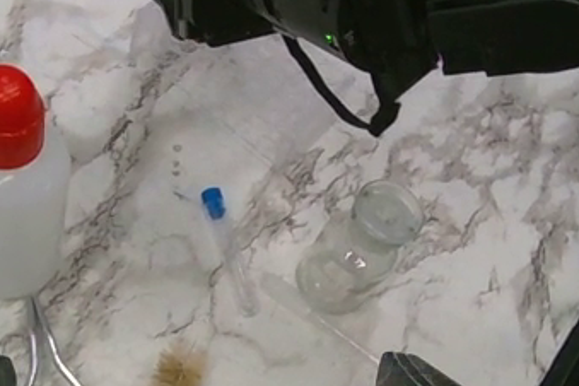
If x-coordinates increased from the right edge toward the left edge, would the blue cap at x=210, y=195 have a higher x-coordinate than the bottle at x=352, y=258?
yes

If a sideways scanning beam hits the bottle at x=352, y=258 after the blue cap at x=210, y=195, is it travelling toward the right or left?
right

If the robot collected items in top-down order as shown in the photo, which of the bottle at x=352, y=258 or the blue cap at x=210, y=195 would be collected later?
the bottle

